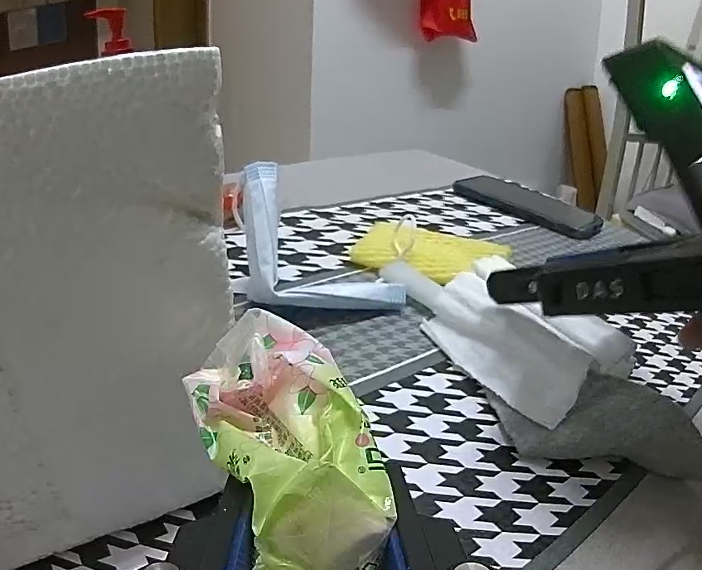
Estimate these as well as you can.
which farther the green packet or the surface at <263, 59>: surface at <263, 59>
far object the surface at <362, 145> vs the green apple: Not in this picture.
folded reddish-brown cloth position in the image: No folded reddish-brown cloth visible.
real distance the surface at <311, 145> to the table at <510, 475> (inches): 55.1
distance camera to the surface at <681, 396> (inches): 10.3
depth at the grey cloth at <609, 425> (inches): 8.3
